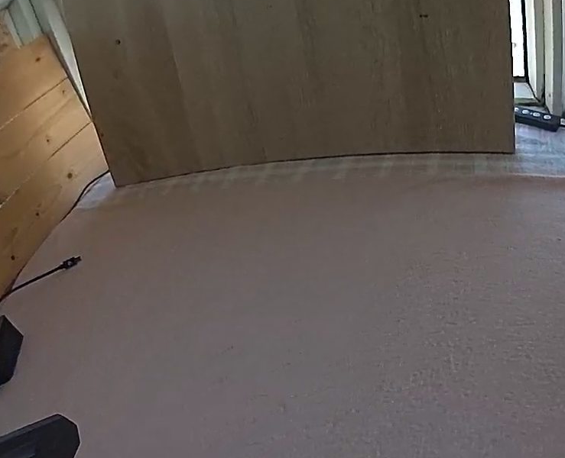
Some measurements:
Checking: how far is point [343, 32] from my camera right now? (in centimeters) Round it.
47 centimetres
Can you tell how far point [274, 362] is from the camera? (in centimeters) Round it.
33 centimetres
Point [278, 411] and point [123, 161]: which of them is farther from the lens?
point [123, 161]
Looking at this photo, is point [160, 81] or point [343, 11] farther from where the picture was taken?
point [160, 81]
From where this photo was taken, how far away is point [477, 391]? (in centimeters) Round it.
26 centimetres
